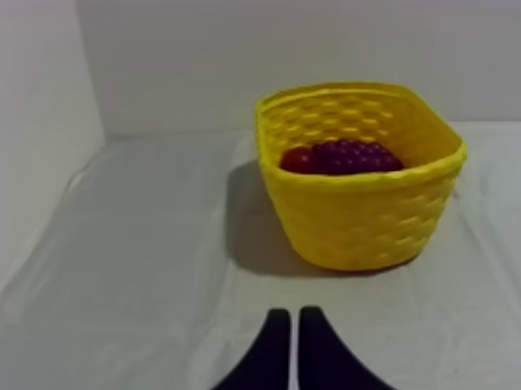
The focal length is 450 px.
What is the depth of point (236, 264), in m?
0.45
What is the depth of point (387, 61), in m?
0.65
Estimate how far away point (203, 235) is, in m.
0.49
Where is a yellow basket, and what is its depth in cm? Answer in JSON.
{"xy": [363, 218], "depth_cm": 37.6}
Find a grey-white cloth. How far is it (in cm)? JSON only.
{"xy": [127, 287], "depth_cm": 43.9}
